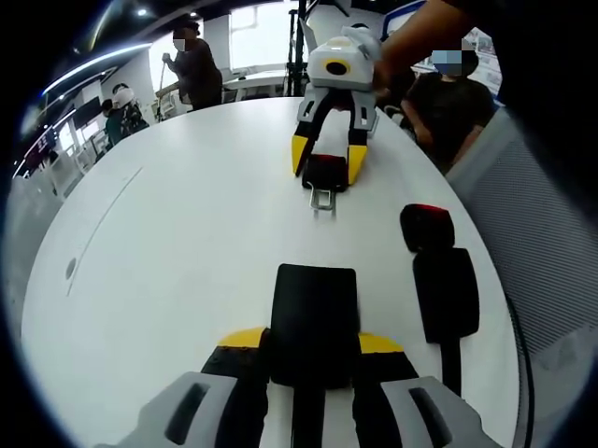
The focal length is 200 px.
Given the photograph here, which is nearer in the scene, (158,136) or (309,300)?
(309,300)

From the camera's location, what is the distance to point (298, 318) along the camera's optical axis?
0.319 ft

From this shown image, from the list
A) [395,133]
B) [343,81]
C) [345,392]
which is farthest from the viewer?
[395,133]

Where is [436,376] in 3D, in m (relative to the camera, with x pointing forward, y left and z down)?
(0.095, -0.096, 0.104)

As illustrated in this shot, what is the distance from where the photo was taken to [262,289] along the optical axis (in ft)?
0.473

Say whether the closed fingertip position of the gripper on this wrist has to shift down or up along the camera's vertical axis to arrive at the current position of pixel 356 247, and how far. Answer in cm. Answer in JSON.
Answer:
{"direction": "up", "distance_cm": 4.9}

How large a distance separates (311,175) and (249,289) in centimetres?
13.4

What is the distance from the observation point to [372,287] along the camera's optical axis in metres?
0.145

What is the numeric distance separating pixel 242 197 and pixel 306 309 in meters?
0.155

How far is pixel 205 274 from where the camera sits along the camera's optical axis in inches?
5.91

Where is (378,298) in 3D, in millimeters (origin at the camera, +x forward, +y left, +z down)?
(140, -55, 47)

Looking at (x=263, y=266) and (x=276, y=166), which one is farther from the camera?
(x=276, y=166)

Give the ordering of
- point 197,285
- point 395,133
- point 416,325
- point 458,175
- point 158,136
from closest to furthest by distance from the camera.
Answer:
point 416,325 < point 197,285 < point 458,175 < point 395,133 < point 158,136

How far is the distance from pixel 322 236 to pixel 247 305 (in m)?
0.088

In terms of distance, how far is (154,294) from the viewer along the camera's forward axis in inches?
5.28

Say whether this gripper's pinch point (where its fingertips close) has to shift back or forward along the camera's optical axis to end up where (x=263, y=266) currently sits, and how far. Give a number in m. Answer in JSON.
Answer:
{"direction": "forward", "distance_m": 0.041}

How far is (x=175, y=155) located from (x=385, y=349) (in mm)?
427

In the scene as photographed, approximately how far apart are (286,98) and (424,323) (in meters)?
0.688

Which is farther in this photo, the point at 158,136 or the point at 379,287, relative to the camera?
the point at 158,136

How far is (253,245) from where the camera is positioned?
0.558ft

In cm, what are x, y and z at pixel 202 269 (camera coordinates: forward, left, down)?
(15.3, 9.1, 2.8)

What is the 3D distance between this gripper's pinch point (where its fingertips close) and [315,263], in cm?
5.7

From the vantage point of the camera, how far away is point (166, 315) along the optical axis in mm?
125

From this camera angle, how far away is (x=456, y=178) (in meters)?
0.241

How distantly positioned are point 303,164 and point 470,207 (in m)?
0.257

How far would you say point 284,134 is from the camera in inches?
12.57

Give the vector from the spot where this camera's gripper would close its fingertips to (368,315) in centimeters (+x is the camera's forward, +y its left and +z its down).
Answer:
(1.6, -4.1, -0.2)
